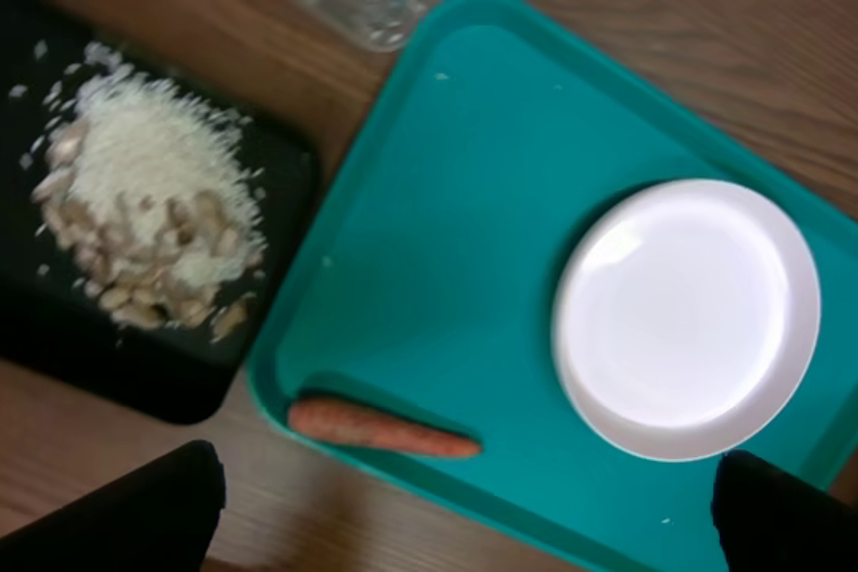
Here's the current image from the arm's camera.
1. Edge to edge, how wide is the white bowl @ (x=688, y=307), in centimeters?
approximately 18.0 centimeters
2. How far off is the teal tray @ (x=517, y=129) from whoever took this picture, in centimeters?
approximately 32.0 centimeters
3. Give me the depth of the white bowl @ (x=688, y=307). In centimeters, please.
approximately 35.0 centimeters
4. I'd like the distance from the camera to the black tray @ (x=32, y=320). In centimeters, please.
approximately 31.1 centimeters
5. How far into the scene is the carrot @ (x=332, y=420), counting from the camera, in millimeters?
approximately 314 millimeters
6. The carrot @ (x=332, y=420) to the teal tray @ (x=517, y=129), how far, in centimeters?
approximately 21.1 centimeters
